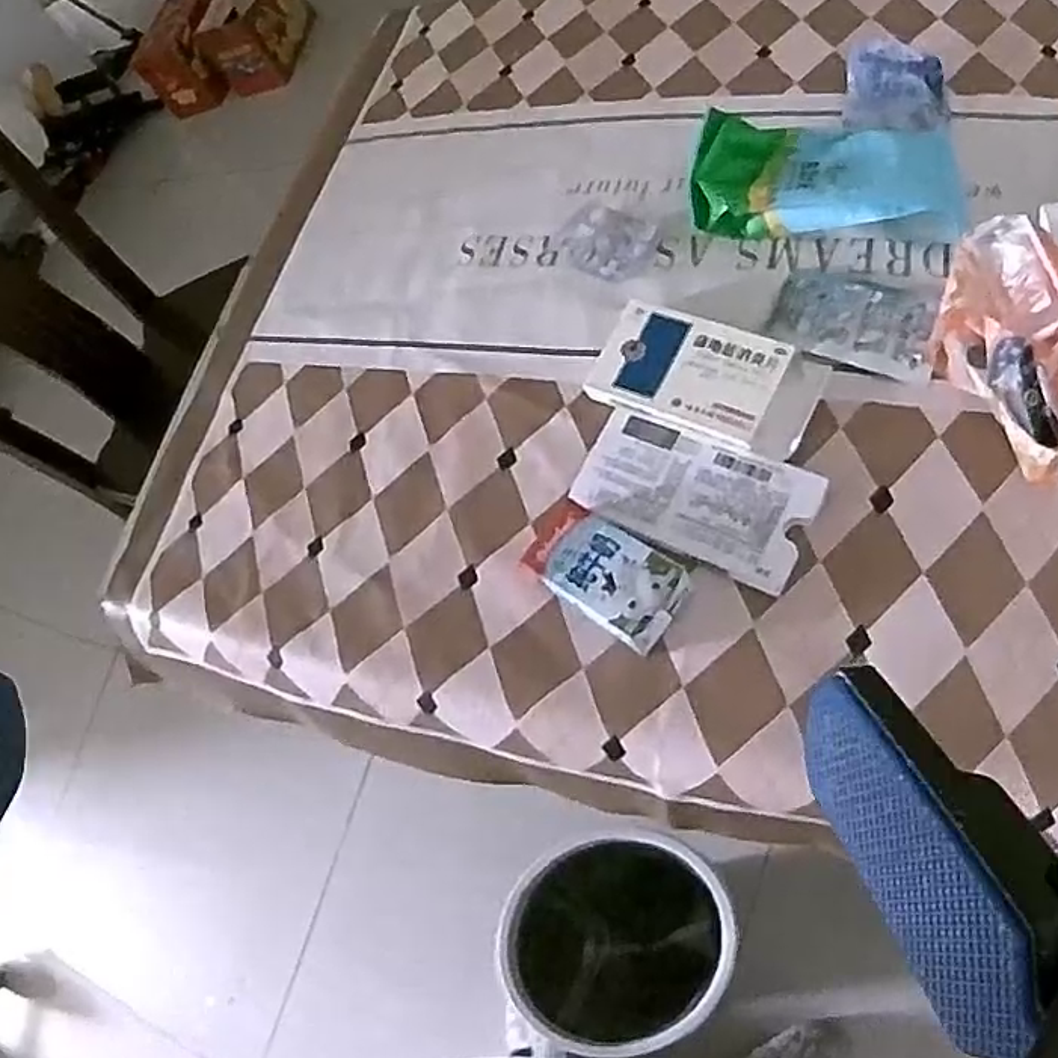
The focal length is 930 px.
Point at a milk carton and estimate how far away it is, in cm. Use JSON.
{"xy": [613, 575], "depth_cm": 52.0}
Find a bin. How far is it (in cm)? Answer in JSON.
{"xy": [621, 945], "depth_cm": 96.0}
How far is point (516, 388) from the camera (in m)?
0.623
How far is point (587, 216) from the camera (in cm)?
66.9
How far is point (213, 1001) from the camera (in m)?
1.224
